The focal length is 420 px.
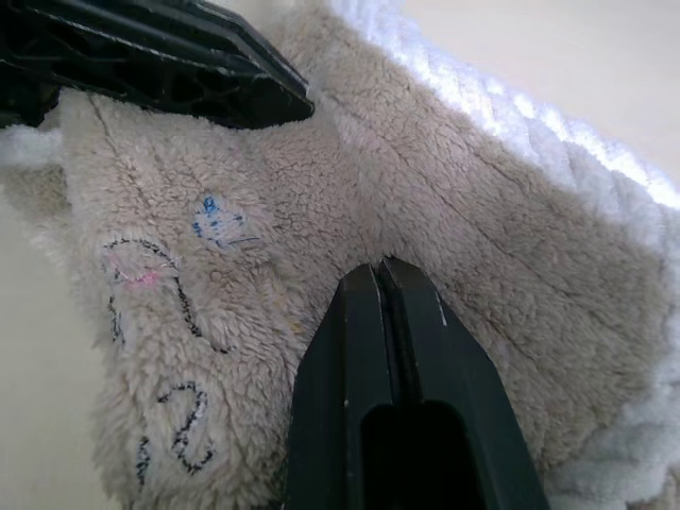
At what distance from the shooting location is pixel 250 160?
10.9cm

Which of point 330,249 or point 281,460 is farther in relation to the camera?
point 330,249

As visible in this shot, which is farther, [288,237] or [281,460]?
[288,237]

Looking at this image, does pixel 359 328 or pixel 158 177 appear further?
pixel 158 177

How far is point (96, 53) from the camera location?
9.4 centimetres

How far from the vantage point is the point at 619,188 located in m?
0.09

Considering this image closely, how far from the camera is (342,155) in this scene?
0.11 m

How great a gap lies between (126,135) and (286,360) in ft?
0.23

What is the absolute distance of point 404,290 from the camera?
7.3 cm

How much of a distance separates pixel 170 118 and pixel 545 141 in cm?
9.4

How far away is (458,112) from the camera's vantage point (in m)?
0.10

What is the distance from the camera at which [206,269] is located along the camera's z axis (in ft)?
0.28

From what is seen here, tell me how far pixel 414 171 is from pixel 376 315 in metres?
0.05

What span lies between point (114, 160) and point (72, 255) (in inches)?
0.97

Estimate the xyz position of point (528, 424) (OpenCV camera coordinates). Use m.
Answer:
(0.033, 0.029, 0.071)

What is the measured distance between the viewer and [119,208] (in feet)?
0.30

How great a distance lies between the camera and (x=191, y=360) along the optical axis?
0.07m

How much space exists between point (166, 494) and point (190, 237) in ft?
0.16

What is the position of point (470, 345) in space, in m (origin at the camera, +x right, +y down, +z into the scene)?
(0.021, 0.014, 0.065)

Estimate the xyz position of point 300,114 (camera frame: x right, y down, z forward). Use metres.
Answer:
(-0.010, -0.039, 0.117)

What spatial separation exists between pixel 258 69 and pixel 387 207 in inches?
1.91
